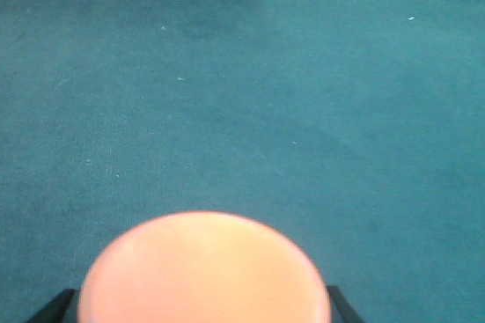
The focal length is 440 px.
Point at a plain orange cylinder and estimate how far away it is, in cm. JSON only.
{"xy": [204, 310], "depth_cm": 7.6}
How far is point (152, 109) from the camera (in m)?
0.53
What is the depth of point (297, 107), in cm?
54.5
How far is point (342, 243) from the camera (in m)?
0.42
